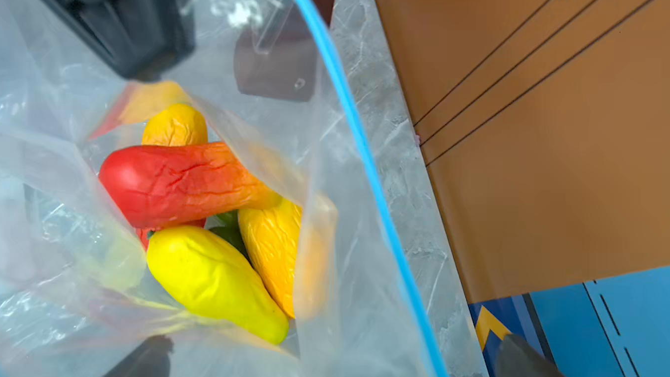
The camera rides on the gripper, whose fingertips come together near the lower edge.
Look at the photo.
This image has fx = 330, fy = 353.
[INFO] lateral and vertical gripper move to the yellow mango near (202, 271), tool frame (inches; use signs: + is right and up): [-4, -3]
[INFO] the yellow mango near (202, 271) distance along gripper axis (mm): 112
